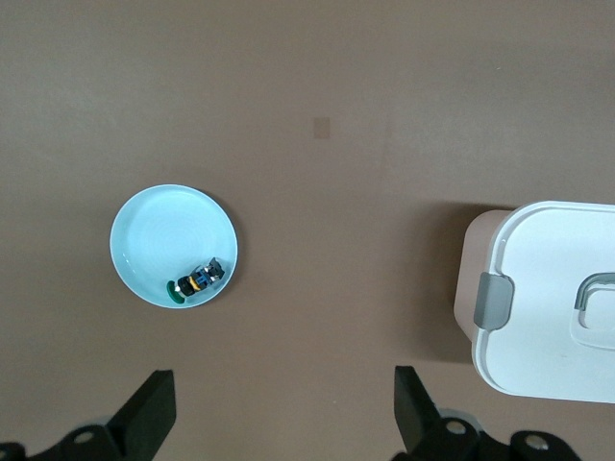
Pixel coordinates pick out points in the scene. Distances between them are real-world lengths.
distance pixel (283, 370) to pixel (481, 330)	31.3 centimeters
pixel (126, 179) observed depth	54.0 centimeters
pixel (126, 179) / pixel (538, 301) distance	56.3 centimeters
deeper object, pixel (283, 370) vs pixel (538, 301)	pixel (283, 370)
